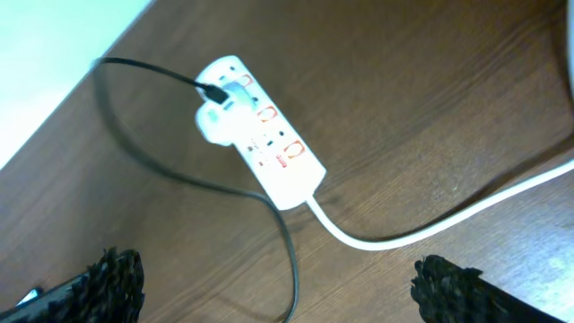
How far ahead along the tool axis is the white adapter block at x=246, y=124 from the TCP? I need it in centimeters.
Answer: Approx. 24.4 cm
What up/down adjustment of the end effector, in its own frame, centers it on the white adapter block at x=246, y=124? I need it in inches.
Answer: Down 1.1 in
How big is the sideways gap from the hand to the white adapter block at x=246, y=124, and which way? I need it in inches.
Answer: Left 1.8 in
